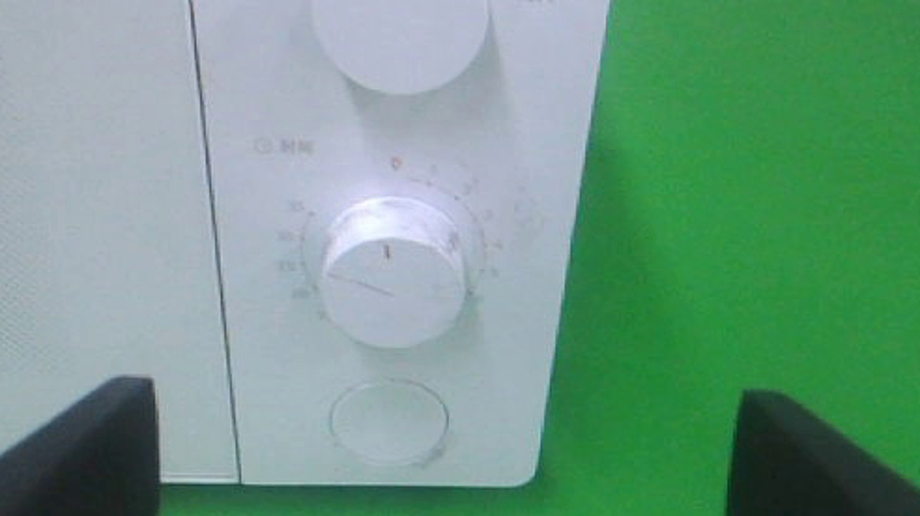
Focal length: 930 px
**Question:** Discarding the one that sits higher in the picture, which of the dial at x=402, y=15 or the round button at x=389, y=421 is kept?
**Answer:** the round button

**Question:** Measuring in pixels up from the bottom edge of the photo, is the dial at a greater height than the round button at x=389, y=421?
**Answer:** yes

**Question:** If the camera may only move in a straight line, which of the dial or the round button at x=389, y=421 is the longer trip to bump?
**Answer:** the round button

